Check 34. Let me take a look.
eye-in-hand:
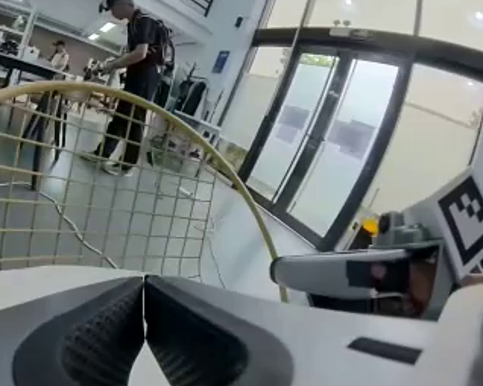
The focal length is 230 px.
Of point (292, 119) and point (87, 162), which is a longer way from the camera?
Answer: point (292, 119)
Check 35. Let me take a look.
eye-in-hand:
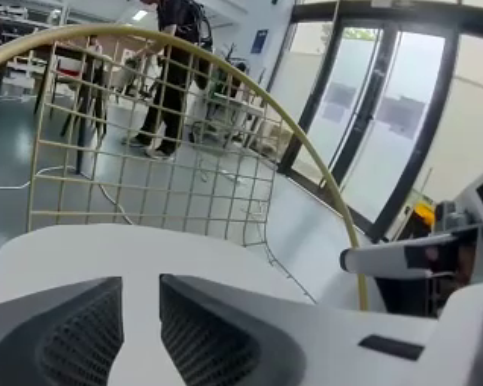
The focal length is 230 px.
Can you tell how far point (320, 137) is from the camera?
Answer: 3.26 metres
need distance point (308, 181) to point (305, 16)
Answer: 2.57 metres
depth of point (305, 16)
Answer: 3.28 metres
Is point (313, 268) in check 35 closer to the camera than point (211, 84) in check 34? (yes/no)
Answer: yes
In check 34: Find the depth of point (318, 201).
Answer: 3.03 metres
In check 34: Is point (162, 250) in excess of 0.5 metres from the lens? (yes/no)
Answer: yes
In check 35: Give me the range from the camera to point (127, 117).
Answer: 3.00 metres
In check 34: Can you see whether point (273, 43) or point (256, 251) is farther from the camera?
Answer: point (273, 43)
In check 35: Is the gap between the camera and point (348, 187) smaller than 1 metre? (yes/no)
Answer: no
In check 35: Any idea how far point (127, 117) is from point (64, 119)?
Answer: 1.28 metres
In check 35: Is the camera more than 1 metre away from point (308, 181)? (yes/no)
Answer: yes
